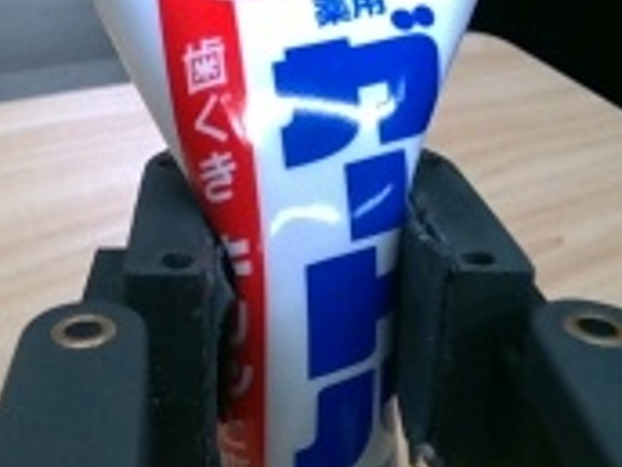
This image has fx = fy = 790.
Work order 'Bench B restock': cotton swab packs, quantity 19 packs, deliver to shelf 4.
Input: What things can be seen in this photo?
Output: A white, red and blue tube with Japanese writing, a pair of black gripper jaws, and a light wood-grain surface are in view.
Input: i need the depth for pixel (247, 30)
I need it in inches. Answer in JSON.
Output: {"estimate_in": 3.0}
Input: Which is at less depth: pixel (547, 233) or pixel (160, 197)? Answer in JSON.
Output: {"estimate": "pixel (160, 197)"}
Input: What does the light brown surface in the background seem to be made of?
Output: It seems to be made of wood, or something with a wood-grain finish.
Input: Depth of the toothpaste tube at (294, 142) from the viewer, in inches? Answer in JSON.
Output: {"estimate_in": 3.2}
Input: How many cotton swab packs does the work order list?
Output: 19 packs
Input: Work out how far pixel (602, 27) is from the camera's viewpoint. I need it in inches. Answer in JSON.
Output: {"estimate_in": 47.8}
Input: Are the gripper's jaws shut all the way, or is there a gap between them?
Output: There is a gap between the jaws, with an item held in it.
